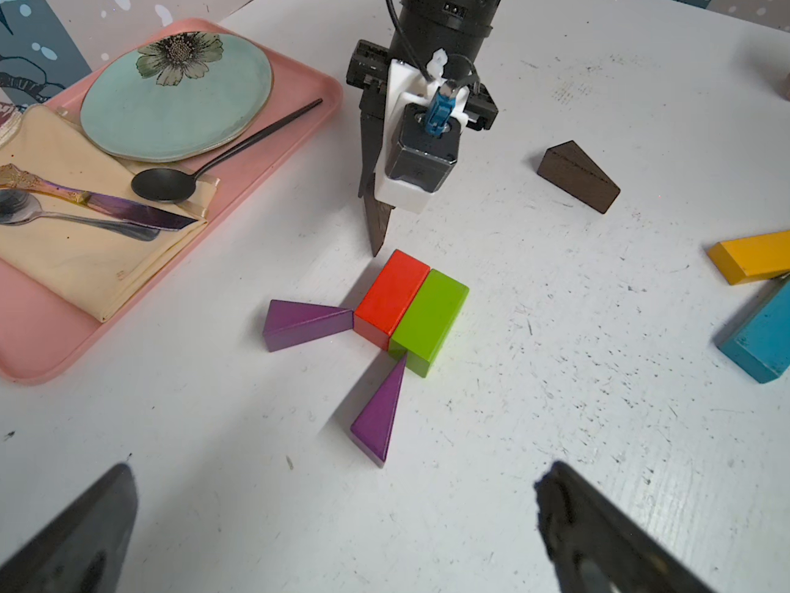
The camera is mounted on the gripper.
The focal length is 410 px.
[INFO] the red block seen at (381, 310) left or right of hand: Right.
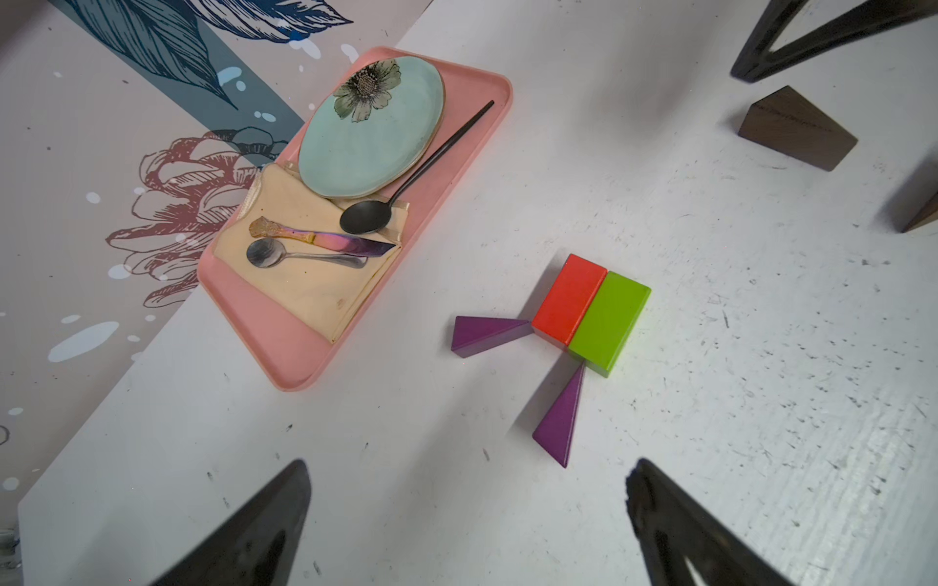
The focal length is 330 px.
[INFO] the red block left or right of hand: Right.
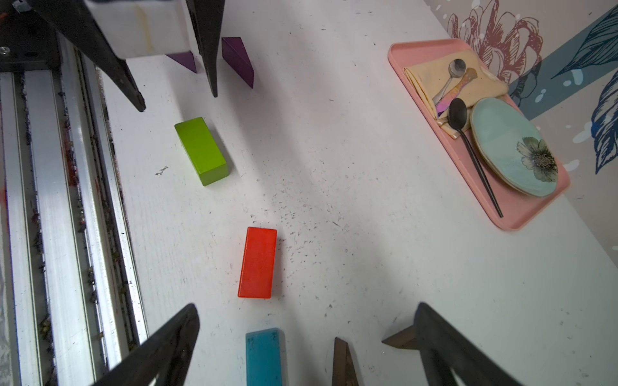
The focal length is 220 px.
[INFO] the red block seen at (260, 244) left or right of hand: Left.
